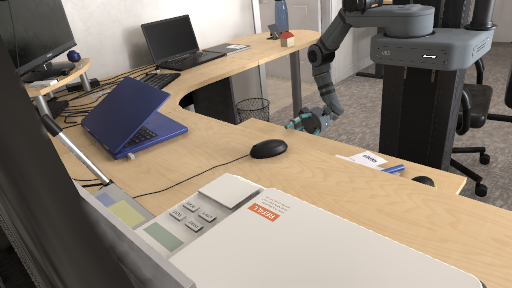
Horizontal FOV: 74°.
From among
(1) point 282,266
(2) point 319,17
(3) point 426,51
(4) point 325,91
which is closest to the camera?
(1) point 282,266

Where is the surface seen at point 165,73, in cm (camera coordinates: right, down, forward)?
(-47.3, -36.8, 179.0)

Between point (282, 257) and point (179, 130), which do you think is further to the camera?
point (179, 130)

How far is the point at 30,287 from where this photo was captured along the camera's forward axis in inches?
62.13

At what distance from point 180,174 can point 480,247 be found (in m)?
0.64

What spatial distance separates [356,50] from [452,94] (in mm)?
2813

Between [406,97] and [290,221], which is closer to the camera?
[290,221]

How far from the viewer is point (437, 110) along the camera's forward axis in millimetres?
1235

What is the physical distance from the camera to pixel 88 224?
19 millimetres

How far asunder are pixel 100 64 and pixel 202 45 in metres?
0.70

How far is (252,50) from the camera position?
6.736 feet

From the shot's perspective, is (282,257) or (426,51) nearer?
(282,257)

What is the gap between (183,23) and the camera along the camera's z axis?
79.58 inches

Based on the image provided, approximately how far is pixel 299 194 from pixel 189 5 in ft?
5.95

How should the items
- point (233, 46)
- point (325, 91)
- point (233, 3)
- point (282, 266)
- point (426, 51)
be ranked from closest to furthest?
point (282, 266), point (426, 51), point (325, 91), point (233, 46), point (233, 3)

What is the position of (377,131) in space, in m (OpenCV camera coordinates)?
(0.912, -0.094, 2.571)

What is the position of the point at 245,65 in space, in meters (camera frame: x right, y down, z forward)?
(-0.054, -0.404, 1.764)

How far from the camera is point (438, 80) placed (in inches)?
46.87

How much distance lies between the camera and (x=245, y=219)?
0.48 m

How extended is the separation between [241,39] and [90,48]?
1.00 meters

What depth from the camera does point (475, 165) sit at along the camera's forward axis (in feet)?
6.72

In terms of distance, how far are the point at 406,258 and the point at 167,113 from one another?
3.403ft

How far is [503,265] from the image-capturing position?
1.712 feet
